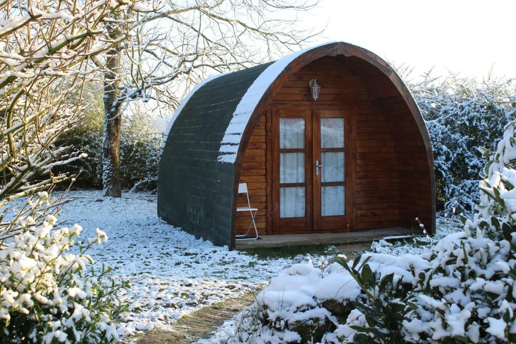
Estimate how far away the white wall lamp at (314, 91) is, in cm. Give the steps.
Edge pixels: (311, 79), (316, 100)
Actual size: about 33.5 cm
Apparent size = sqrt((316 - 311)^2 + (100 - 79)^2) = 22 px
Focal length: about 530 px
Distance from the camera = focal length * actual size / apparent size = 530 * 33.5 / 22 = 807.0 cm
